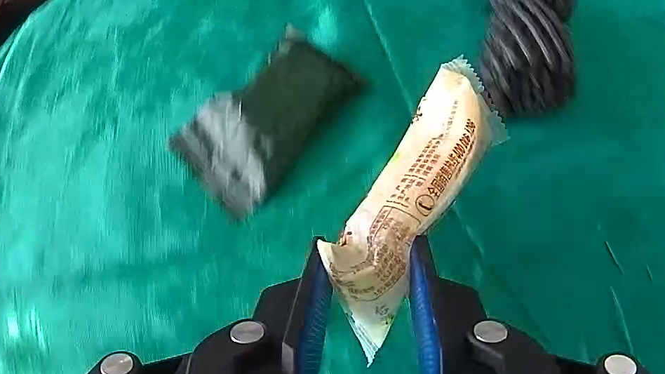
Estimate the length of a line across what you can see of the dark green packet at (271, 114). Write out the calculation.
Real size ≈ 8.1 cm
Endpoints: (201, 185), (330, 56)
Size in pixels = √((330 − 201)² + (185 − 56)²) = 182 px
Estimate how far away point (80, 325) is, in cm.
13.0
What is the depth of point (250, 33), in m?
0.22
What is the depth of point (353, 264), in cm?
11.4
